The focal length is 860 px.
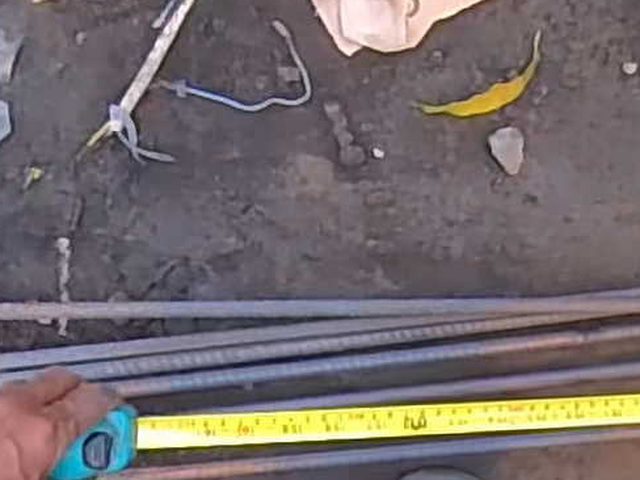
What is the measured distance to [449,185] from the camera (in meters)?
0.76

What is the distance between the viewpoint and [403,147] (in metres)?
0.75

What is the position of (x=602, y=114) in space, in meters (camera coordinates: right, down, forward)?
(0.254, -0.112, 0.766)

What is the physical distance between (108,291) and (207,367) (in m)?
0.11

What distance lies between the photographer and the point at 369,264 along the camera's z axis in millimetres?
755

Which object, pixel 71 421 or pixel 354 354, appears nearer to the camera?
pixel 71 421

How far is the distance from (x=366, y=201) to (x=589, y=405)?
284 mm

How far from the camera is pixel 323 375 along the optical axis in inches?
29.41

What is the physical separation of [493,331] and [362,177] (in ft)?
0.57

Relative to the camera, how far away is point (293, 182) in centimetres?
73.9

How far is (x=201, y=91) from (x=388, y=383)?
296 millimetres

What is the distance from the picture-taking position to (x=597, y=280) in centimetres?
77.0

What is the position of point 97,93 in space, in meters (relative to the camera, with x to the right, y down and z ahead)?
(-0.178, -0.118, 0.706)

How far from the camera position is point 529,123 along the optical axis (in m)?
0.76

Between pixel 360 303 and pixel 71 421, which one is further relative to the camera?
pixel 360 303

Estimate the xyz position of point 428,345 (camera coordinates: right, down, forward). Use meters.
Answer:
(0.095, 0.092, 0.747)

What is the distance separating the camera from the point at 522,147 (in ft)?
2.43

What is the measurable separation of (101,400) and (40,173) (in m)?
0.31

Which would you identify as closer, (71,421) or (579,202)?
(71,421)

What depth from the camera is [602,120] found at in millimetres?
766

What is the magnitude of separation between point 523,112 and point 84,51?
0.37 meters
